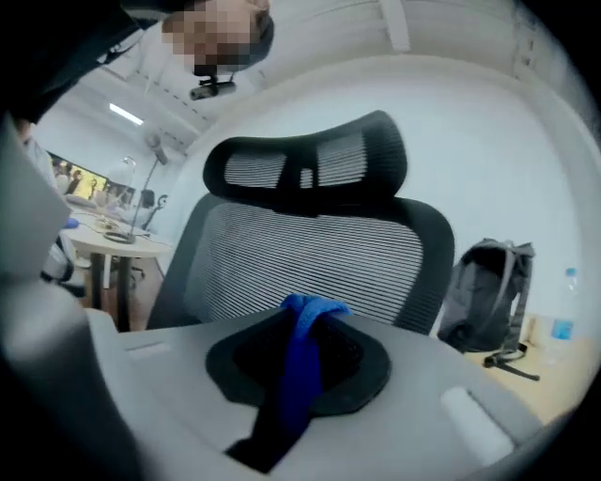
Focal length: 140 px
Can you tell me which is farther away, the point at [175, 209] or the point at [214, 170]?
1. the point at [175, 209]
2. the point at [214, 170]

1.

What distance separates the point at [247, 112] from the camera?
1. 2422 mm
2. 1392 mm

2.

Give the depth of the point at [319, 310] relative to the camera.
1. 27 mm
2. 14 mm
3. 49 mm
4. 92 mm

4.

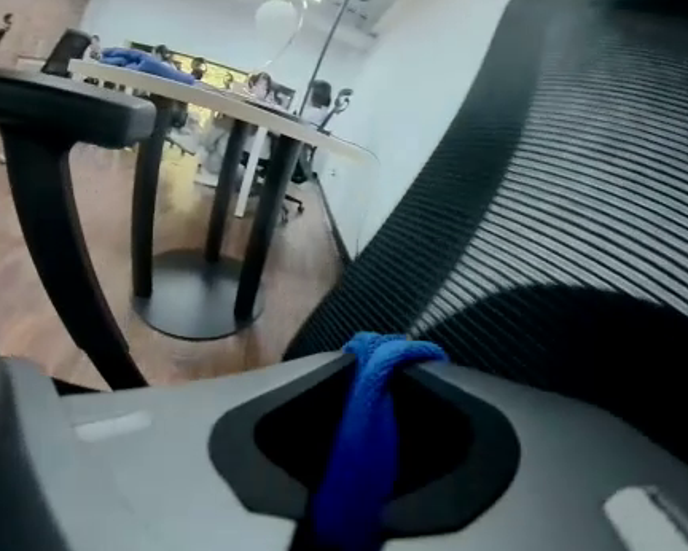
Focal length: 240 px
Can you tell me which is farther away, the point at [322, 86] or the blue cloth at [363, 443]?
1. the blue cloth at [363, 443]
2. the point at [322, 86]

2.

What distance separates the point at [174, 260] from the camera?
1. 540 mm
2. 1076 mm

2.

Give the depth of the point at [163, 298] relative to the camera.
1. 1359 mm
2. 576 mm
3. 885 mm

3.

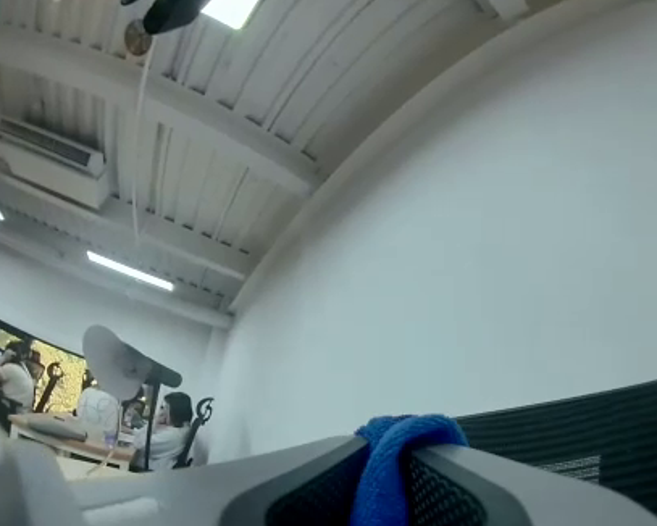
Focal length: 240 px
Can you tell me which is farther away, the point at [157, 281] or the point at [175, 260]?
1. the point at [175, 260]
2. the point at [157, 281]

1.

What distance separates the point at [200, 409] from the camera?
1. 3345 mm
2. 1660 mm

2.

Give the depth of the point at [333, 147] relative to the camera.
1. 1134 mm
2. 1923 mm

2.

